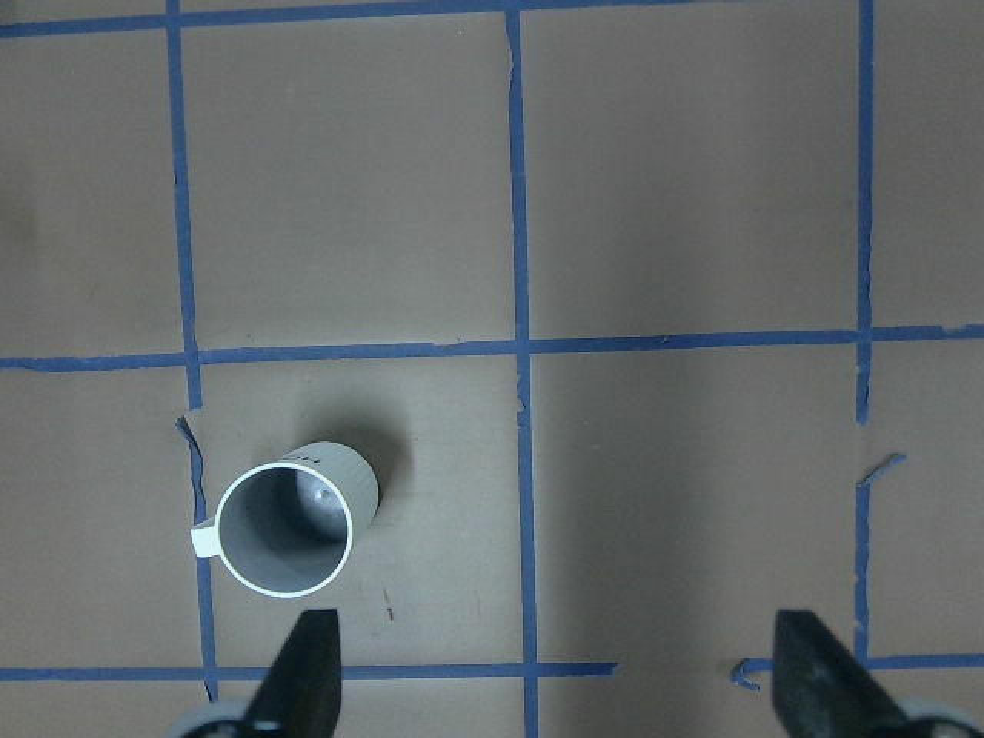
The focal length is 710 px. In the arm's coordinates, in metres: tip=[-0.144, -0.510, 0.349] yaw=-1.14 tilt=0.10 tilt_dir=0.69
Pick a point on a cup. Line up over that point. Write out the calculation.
Cup: at (288, 521)
Where the gripper would land: (530, 441)
Offset right in the picture ≈ -0.175 m
Offset up in the picture ≈ -0.055 m
Picture right, in the arm's axes = (cos(yaw), sin(yaw)) = (cos(-1.14), sin(-1.14)) = (0.418, -0.909)
Picture up, in the arm's axes = (-sin(yaw), cos(yaw)) = (0.909, 0.418)
Move = offset right × picture right + offset up × picture up = -0.175 × (0.418, -0.909) + (-0.055) × (0.909, 0.418) = (-0.123, 0.136) m
Target = tip + move = (-0.144, -0.510) + (-0.123, 0.136) = (-0.267, -0.374) m
Distance to move = √((-0.123)² + 0.136²) = 0.183 m
Lined up before moving (within 0.02 m)? 0.183 ≥ 0.02, so no
